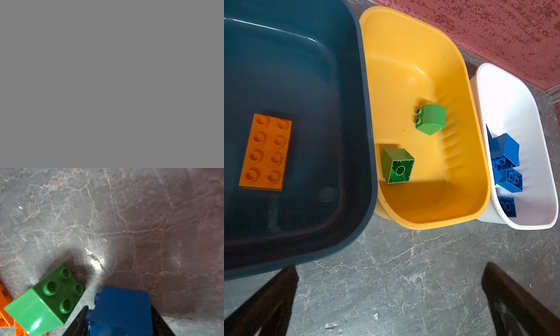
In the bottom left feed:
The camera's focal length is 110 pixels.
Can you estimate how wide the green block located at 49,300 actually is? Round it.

roughly 3 centimetres

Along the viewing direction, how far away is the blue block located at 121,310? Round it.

roughly 8 centimetres

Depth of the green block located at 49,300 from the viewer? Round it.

roughly 7 centimetres

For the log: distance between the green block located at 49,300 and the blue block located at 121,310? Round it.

roughly 5 centimetres

